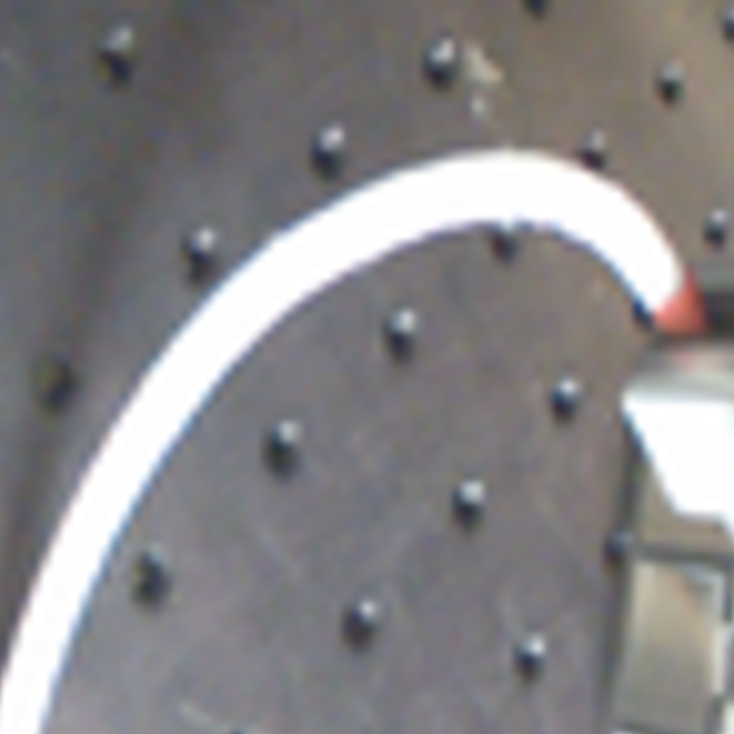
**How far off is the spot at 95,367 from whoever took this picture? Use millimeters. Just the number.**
144

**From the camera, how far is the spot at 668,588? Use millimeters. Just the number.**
196

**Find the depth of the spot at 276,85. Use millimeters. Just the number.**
159

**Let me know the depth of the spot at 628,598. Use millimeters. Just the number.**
191

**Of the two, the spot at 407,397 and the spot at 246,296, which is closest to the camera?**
spot at 246,296

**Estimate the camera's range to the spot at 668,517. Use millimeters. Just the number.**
196

